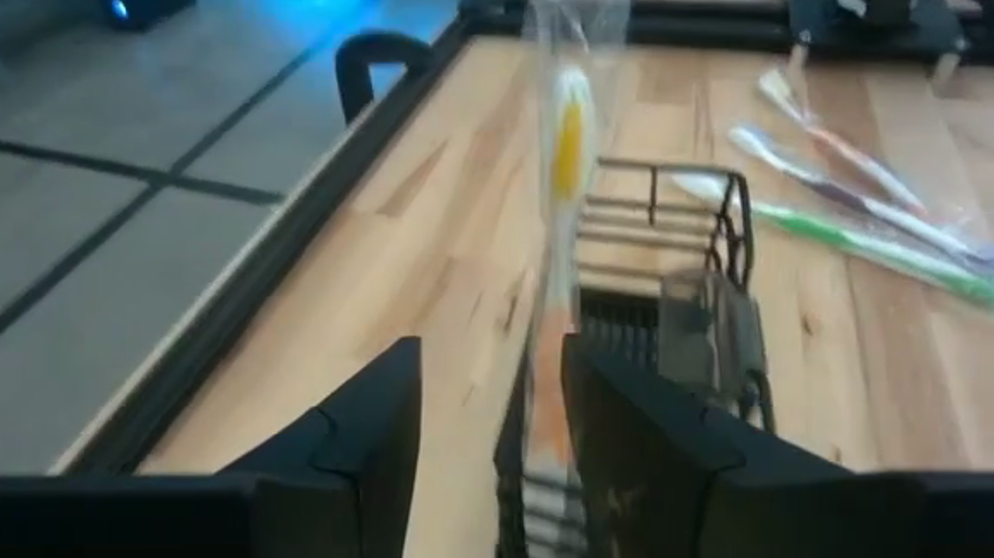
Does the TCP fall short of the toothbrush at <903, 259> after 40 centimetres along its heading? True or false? false
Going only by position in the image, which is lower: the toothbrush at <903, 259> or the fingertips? In the image, the fingertips appear lower than the toothbrush at <903, 259>.
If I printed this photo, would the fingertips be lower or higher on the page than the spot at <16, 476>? The fingertips are higher in the photo.
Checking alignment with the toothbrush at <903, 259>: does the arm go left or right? Right, as far as I can tell.
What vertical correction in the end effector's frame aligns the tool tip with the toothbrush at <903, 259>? Shift 5.5 centimetres down.
